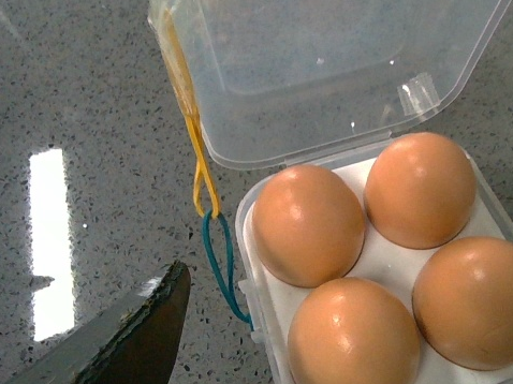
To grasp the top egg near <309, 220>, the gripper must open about 4.0 centimetres.
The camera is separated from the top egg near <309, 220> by 14.2 centimetres.
